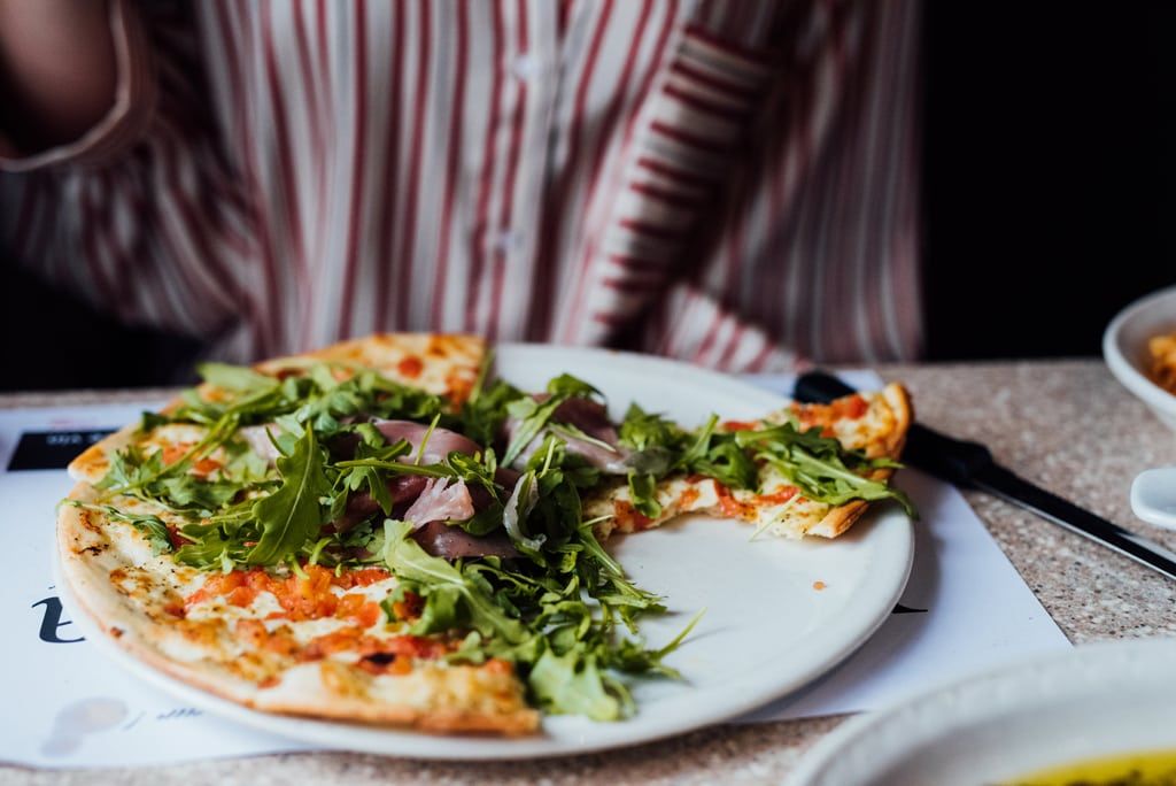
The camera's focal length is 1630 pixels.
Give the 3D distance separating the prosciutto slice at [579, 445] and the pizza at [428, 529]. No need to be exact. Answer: Straight line: 8 centimeters.
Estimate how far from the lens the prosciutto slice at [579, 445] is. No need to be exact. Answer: Somewhere near 62 centimeters.
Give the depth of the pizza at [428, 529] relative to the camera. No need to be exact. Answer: 57 centimeters.
